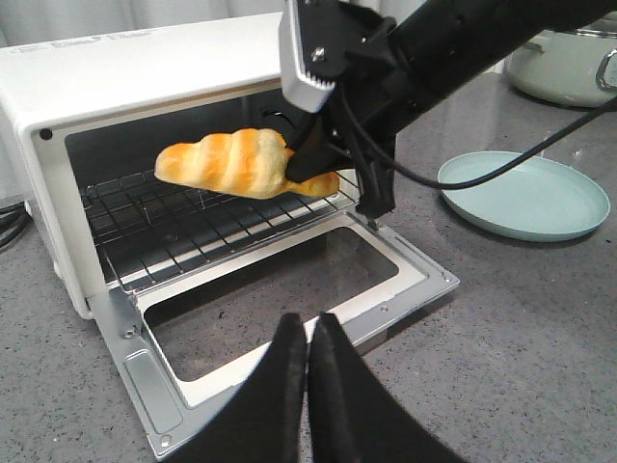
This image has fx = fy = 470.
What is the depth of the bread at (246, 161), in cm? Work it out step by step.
Real size: about 5.2 cm
Opposite edges: (246, 128), (246, 196)
Apparent size = 196 - 128 = 68 px
Depth = focal length * real size / apparent size = 470 * 5.2 / 68 = 35.9 cm
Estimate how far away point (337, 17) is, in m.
0.277
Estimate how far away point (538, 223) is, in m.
0.565
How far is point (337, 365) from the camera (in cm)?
8.6
